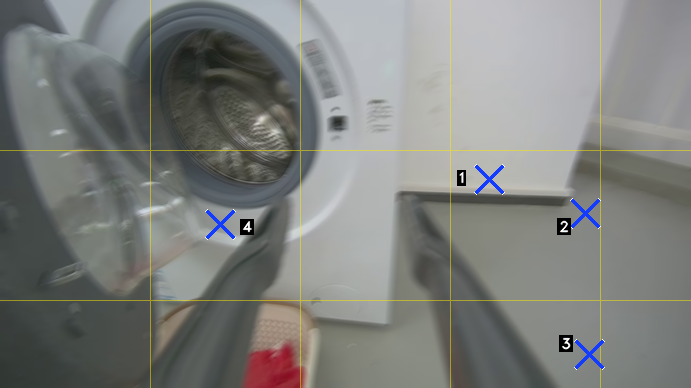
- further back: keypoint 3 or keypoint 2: keypoint 2
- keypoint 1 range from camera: 107cm
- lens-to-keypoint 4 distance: 58cm
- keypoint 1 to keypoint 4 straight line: 95cm
